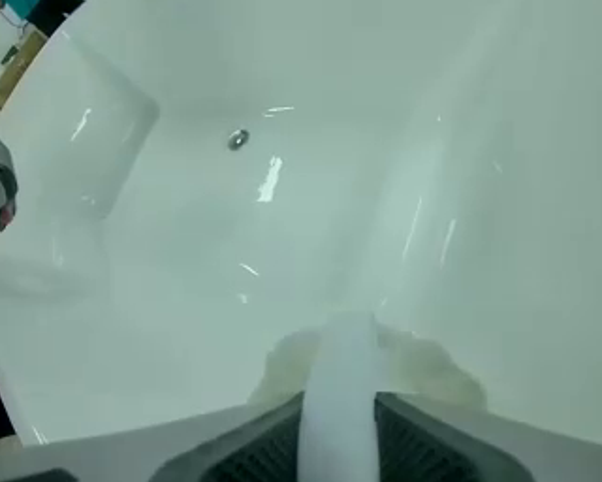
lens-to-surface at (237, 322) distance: 60.6 cm.
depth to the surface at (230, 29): 57.0 cm.
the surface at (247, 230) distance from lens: 67.0 cm.
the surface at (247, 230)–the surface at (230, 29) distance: 46.5 cm.
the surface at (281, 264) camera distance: 60.7 cm.
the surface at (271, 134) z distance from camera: 73.8 cm.
